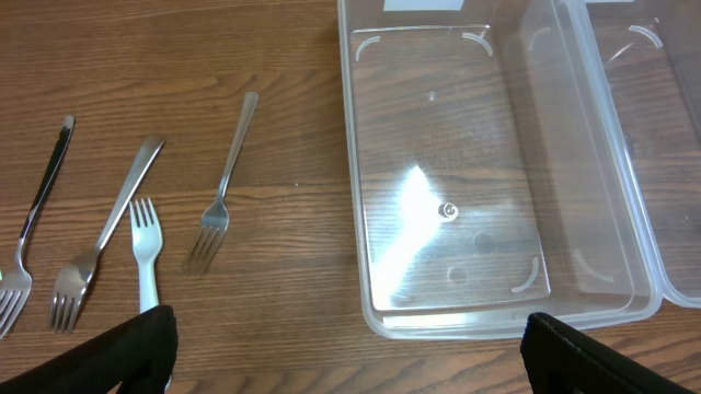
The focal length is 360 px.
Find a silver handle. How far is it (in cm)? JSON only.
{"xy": [151, 146], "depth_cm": 33.6}
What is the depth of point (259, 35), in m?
0.377
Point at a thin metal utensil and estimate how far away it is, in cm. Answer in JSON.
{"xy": [215, 217], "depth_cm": 31.9}
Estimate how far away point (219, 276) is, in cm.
30.4
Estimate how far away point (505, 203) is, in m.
0.331
